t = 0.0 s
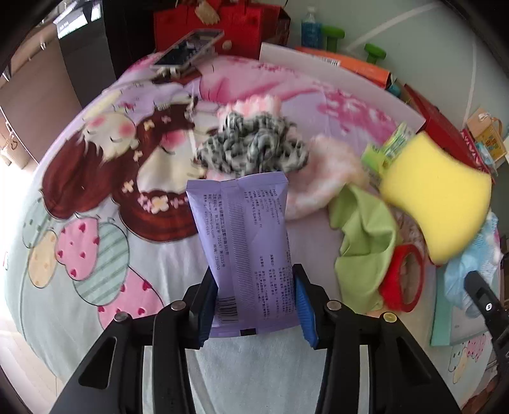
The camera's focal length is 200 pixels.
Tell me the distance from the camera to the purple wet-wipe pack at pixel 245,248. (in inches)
4.0in
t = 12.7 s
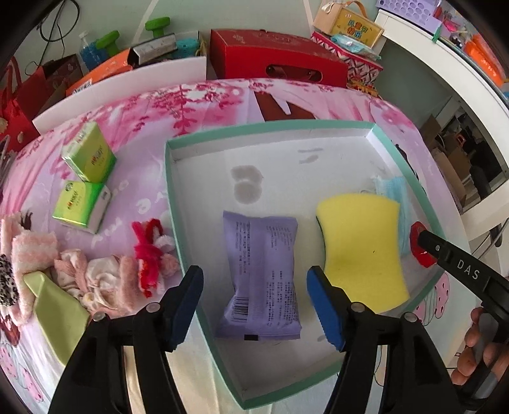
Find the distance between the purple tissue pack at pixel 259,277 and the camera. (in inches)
5.1in
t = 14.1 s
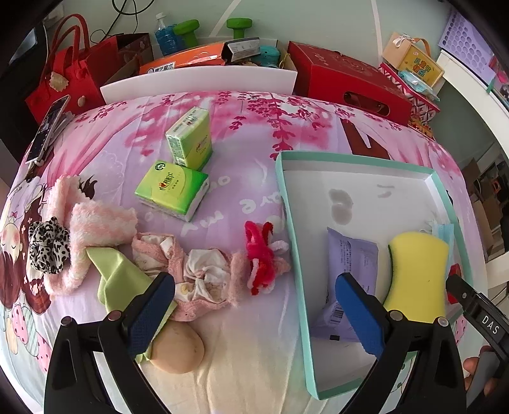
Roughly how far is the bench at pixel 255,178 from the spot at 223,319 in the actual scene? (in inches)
5.7in
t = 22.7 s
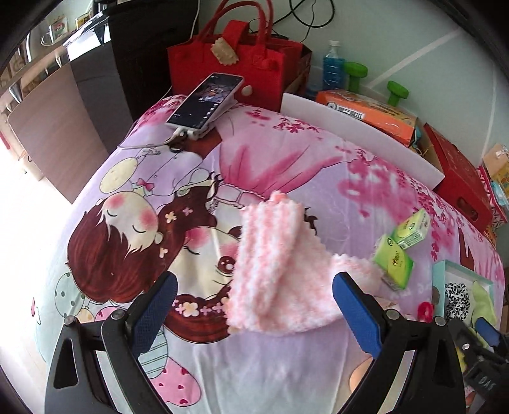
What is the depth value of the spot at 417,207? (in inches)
10.3in
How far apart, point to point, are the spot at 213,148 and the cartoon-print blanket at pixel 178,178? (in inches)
3.0in
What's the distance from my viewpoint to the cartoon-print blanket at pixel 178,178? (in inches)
9.3in
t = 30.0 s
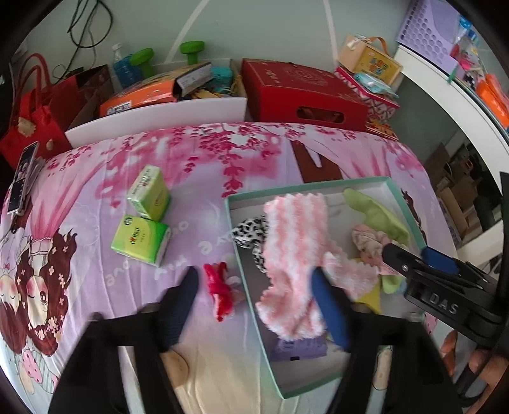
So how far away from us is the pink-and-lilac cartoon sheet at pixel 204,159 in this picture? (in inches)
11.1in
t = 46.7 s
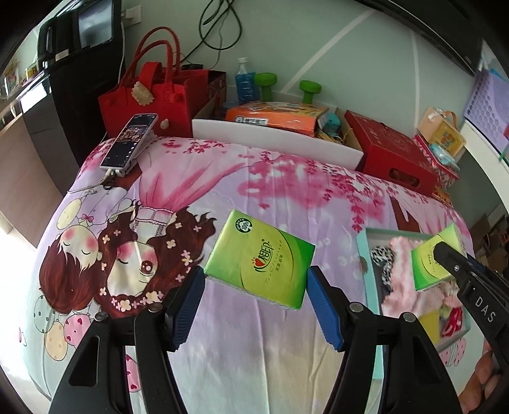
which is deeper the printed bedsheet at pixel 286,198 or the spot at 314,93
The spot at 314,93
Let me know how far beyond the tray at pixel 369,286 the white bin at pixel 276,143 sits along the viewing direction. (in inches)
7.3in
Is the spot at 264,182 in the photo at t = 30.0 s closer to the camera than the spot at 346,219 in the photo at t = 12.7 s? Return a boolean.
False
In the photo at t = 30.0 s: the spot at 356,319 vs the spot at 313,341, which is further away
The spot at 313,341
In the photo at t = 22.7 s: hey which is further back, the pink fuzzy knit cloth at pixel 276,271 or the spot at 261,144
The spot at 261,144
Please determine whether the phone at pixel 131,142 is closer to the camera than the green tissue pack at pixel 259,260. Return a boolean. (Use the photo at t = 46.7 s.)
False
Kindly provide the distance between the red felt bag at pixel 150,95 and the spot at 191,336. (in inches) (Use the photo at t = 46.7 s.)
19.6in
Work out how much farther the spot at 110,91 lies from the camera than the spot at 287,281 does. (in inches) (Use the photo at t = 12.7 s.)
3.7in
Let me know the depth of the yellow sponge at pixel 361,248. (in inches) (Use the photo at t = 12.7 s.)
5.1in
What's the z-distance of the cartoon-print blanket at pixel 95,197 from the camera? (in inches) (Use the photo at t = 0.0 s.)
5.7in
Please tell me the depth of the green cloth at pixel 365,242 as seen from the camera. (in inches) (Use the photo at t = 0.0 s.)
5.6in
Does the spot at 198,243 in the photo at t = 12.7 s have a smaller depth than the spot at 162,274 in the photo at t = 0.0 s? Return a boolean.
False
